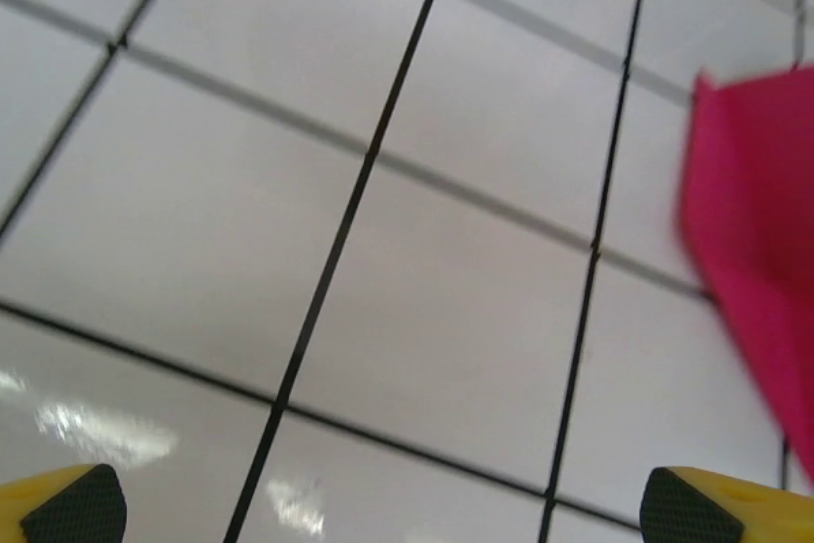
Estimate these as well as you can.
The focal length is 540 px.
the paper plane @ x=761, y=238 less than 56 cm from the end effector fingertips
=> Yes.
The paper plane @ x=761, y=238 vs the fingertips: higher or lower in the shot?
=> Higher.
